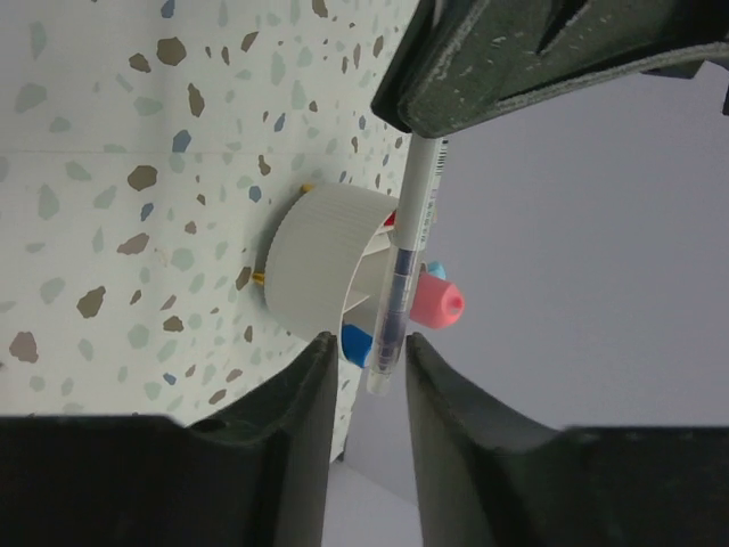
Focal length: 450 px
The estimated depth of point 615,337 from the camera is 55 centimeters.
distance from point 450,376 to point 657,109 is roughly 52 centimeters
Given point 297,40 and point 549,80, the farther one from the lens is point 297,40.
Of point 484,386 and point 450,376, the more distant from the viewpoint is point 484,386.
From where the picture was taken, point 420,205 is about 12 centimeters away.
From where the picture was taken, point 657,109 is about 48 centimeters away.
The real-world distance between point 484,386 and point 615,337 is approximately 19 centimeters.
